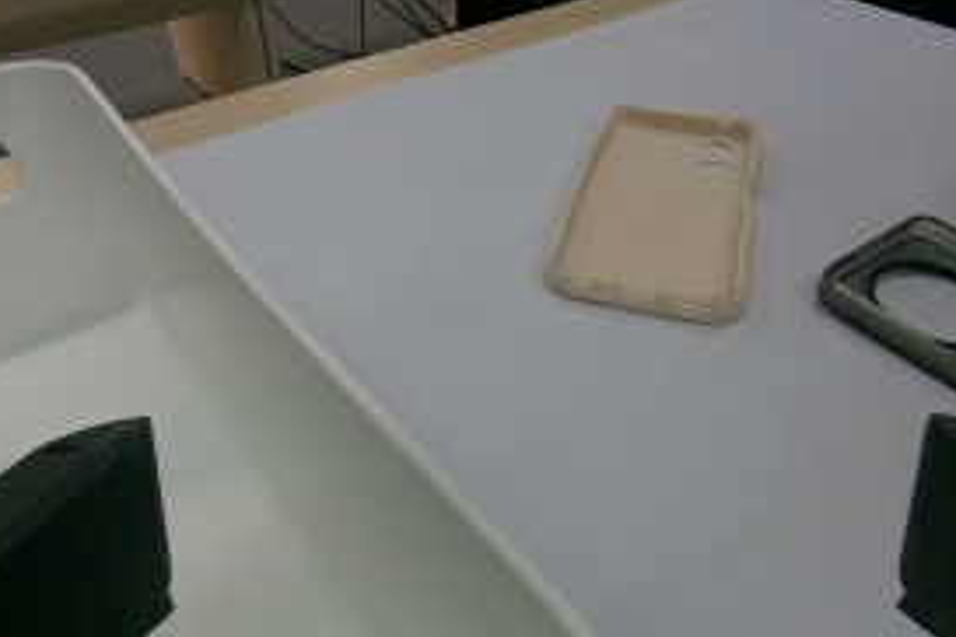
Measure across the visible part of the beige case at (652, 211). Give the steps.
True size ≈ 8.3 cm
Opposite edges: (569, 202), (746, 223)
Size in pixels = √((746 - 569)² + (223 - 202)²) = 178 px
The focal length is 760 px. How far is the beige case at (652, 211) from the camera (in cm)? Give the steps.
Distance from the camera = focal length · true size / size in pixels = 760 · 8.3 / 178 = 35.4 cm
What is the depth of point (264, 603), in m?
0.21
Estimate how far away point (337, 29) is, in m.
2.25
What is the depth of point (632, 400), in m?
0.27
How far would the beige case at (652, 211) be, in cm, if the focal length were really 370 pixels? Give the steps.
Distance from the camera = focal length · true size / size in pixels = 370 · 8.3 / 178 = 17.3 cm
